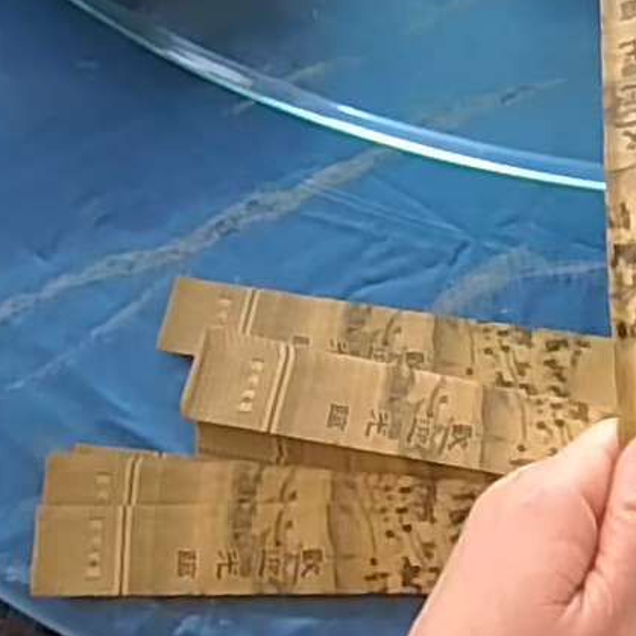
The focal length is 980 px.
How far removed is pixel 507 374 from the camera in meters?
0.355

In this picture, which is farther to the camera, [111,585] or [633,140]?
[111,585]

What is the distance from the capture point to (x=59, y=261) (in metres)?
0.406

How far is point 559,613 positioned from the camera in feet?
0.666

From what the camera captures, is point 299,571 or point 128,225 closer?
point 299,571

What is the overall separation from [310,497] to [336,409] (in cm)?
3.2

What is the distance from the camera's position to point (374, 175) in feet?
1.313

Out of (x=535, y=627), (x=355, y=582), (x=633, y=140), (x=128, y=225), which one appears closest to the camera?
(x=535, y=627)

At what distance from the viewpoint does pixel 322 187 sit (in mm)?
402

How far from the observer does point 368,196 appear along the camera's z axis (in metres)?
0.397

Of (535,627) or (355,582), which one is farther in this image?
(355,582)

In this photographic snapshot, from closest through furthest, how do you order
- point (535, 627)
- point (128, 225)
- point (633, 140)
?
1. point (535, 627)
2. point (633, 140)
3. point (128, 225)

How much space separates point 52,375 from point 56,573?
0.078 meters

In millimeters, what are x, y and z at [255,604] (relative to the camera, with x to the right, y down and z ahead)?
(-21, 99, 339)

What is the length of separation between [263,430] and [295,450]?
13mm

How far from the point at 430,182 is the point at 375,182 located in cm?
2.2

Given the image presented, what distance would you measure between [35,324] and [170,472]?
0.298 feet

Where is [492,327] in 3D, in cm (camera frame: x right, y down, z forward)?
(6.6, 0.3, 36.3)

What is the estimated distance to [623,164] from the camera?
0.264m

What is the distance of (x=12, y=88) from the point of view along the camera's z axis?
17.66 inches

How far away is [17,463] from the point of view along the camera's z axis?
14.76 inches

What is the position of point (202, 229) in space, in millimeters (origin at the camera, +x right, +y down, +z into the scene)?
(-46, -36, 403)

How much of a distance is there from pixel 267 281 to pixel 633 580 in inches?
8.40
